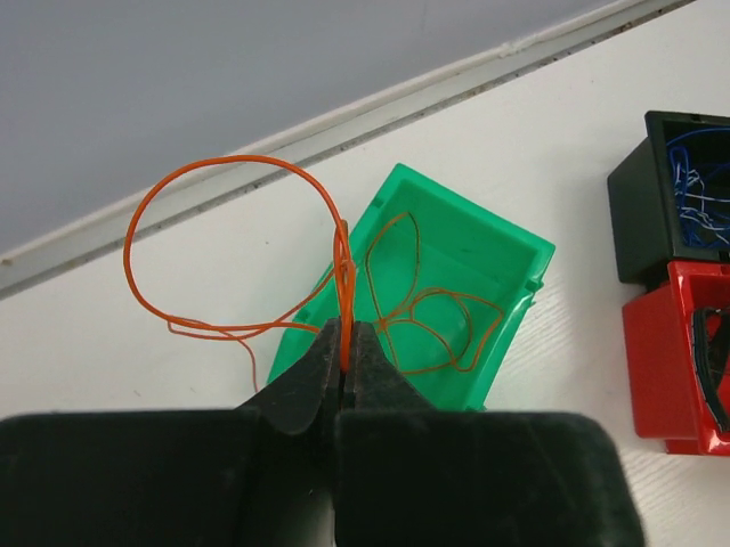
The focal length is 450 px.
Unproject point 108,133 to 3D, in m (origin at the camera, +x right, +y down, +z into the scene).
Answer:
(-0.188, -0.106, 0.320)

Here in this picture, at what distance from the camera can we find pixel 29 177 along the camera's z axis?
1.045ft

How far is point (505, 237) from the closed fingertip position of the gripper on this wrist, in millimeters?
180

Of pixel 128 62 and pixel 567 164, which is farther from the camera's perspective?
pixel 567 164

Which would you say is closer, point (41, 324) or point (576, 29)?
point (41, 324)

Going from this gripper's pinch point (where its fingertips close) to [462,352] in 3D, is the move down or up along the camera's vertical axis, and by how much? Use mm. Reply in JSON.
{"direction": "down", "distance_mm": 39}

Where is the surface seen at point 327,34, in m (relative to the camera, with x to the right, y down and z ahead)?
(-0.031, -0.188, 0.340)

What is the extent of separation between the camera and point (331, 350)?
4.39 inches

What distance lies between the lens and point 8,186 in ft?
1.040

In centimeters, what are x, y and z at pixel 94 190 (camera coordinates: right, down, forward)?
(-22.3, -7.2, 36.0)

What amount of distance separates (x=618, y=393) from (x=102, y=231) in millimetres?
440

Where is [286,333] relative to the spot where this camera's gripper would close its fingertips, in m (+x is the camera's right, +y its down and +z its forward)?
(-0.043, 0.016, 0.121)

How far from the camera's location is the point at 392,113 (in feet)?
1.393

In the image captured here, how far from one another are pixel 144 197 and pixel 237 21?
0.569 feet

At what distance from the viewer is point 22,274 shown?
0.362 m

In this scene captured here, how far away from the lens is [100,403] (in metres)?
0.322

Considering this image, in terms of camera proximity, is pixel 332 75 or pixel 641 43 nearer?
pixel 332 75

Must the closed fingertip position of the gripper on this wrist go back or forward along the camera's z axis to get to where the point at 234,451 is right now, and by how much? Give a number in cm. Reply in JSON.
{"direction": "back", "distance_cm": 11.5}

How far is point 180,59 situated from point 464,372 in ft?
0.926

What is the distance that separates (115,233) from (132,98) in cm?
12.4

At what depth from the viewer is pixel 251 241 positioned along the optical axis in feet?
1.200

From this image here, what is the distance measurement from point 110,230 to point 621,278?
0.431 m

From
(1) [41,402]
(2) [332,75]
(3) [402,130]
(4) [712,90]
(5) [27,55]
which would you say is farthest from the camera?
(4) [712,90]

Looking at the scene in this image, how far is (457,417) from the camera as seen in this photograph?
0.033m

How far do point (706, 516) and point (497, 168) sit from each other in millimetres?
306

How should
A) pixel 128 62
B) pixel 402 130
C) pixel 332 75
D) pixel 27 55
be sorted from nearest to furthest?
pixel 27 55 < pixel 128 62 < pixel 332 75 < pixel 402 130

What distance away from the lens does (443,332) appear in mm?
344
